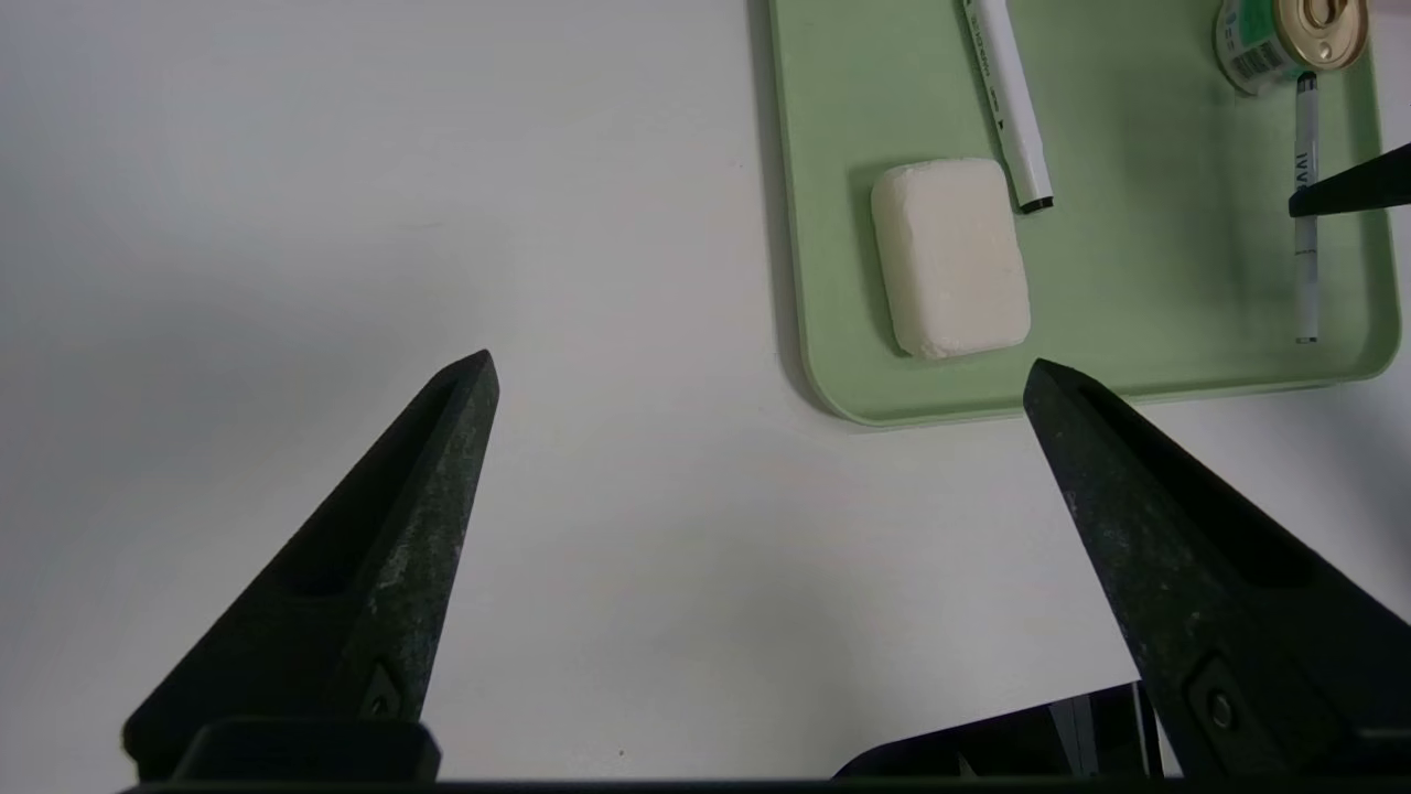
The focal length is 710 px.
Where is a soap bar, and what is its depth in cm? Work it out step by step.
Position in the image: (943, 218)
Opposite edges: (932, 161), (969, 353)
Size in pixels = sqrt((969 - 932)**2 + (353 - 161)**2) = 196 px
Real size ~ 8.5 cm
Depth = focal length * real size / size in pixels = 710 * 8.5 / 196 = 30.8 cm
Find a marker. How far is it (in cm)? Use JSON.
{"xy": [992, 40], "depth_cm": 33.7}
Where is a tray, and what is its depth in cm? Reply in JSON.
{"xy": [1159, 246], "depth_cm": 37.4}
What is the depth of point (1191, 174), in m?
0.384
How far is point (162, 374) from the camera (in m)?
0.246
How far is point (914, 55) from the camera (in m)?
0.339
